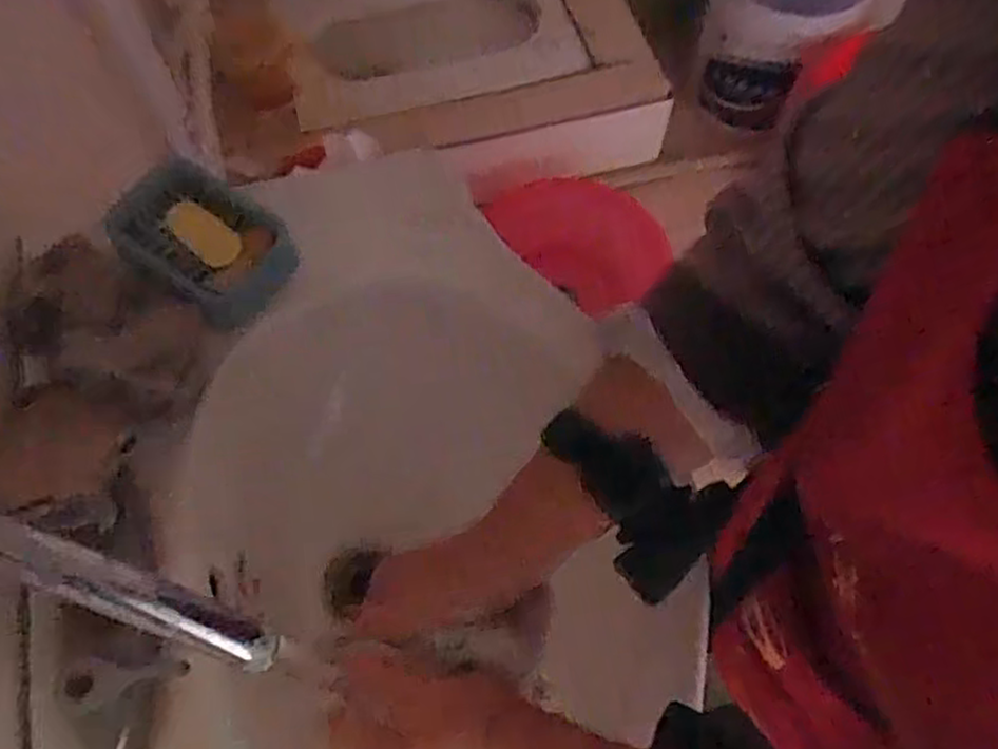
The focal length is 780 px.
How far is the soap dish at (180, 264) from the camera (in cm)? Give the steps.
Endpoints: (125, 191), (274, 298)
Actual span ≈ 13.2 cm
Span in pixels = sqrt((274 - 125)^2 + (298 - 191)^2) = 183 px
Distance = focal length * actual span / span in pixels = 780 * 13.2 / 183 = 56.3 cm
